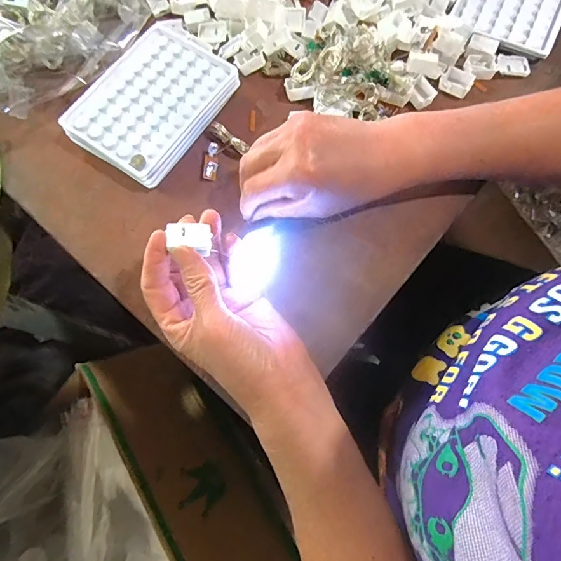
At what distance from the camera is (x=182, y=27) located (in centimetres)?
39.7

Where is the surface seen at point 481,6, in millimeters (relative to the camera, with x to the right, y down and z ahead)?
(189, -257, 382)

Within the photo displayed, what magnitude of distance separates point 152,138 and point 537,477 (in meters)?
0.34

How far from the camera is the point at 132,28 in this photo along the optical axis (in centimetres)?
41.5

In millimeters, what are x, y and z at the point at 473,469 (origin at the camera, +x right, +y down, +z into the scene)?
(101, 99, 215)

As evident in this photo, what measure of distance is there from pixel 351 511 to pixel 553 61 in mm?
417

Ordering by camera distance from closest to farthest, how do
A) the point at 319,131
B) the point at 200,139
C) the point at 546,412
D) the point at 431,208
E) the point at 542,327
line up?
the point at 546,412
the point at 542,327
the point at 319,131
the point at 431,208
the point at 200,139

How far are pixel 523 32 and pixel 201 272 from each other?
14.60 inches

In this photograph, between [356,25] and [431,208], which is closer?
[431,208]

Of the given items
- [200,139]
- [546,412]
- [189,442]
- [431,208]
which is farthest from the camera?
[189,442]

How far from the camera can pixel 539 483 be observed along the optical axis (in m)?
0.17

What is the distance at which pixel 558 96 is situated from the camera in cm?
28.3

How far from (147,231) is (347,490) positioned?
24.4 cm

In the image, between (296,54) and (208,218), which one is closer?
(208,218)

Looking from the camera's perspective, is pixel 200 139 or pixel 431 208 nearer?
pixel 431 208

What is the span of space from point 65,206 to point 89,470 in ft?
1.34

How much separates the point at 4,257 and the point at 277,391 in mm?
373

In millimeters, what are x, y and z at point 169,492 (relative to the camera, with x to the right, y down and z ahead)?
(-137, 260, 508)

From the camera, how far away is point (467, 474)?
218mm

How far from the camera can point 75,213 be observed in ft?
1.15

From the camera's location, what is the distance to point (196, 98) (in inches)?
13.78

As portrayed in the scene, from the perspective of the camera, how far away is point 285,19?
1.198ft

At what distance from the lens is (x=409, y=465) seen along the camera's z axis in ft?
0.87
